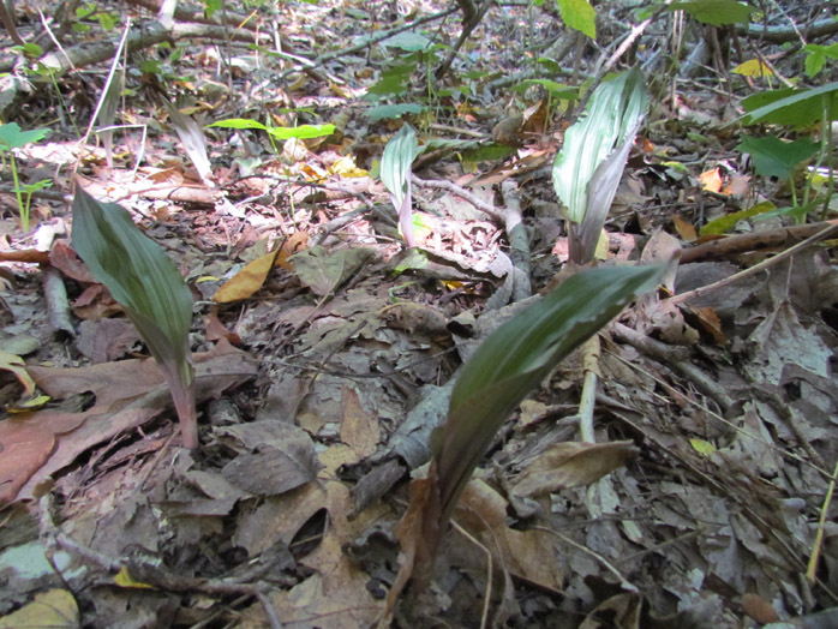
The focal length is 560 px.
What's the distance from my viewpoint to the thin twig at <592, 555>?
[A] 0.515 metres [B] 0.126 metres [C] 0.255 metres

C

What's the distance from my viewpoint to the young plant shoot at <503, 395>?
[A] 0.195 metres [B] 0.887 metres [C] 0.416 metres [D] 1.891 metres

A

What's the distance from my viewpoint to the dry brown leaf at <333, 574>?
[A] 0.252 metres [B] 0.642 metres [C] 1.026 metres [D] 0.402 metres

A

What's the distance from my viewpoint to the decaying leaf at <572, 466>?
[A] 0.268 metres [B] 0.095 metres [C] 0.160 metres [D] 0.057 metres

A

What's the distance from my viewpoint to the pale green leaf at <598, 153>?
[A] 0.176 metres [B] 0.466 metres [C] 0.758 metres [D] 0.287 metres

B

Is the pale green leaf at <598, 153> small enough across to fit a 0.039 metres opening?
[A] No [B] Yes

A

